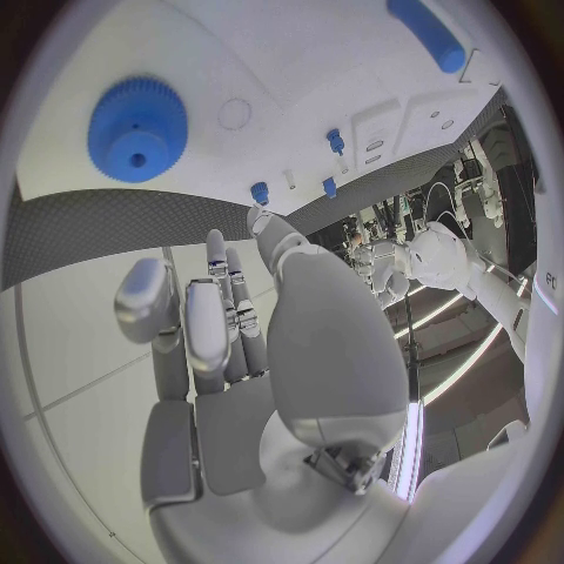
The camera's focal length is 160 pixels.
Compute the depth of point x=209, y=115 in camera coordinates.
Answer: 7.6 centimeters
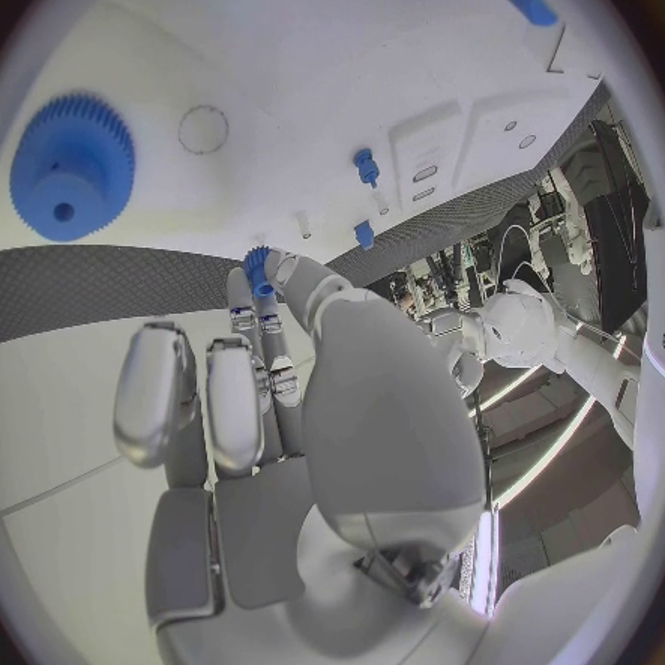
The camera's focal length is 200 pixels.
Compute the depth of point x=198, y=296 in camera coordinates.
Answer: 22.7 centimeters
